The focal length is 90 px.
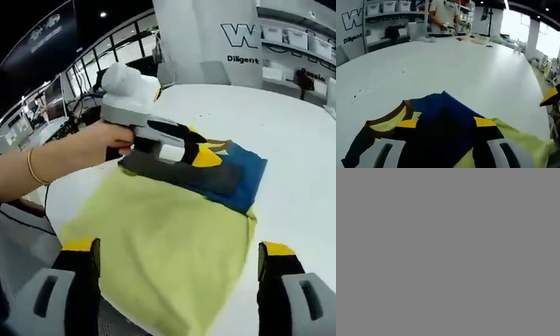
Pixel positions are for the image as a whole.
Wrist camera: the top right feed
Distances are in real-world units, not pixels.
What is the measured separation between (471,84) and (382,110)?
0.290m

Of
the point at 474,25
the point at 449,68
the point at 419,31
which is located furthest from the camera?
the point at 474,25

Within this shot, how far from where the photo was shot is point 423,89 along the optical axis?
11.10 inches

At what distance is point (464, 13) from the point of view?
3.204 metres

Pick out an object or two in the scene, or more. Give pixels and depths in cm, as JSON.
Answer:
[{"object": "wide white worktop", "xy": [435, 68], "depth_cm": 40.0}, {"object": "person", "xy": [444, 13], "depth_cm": 106.0}, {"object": "garment", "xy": [440, 118], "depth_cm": 19.9}]

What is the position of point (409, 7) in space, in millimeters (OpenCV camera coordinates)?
(-864, -1661, 1434)

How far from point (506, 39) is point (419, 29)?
307.5 cm

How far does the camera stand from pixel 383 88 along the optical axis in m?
0.262

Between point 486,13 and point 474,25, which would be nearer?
point 486,13

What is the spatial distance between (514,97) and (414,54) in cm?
57.6

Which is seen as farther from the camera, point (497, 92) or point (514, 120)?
point (497, 92)

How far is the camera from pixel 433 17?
3.580 feet

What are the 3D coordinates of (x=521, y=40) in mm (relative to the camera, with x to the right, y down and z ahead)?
(3735, -2075, 3247)

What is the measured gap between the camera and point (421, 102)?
9.15 inches

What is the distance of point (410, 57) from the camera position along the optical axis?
49.2cm

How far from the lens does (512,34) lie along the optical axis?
3.458 meters

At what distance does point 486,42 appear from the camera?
123.7 centimetres

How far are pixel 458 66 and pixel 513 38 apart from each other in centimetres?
496.8
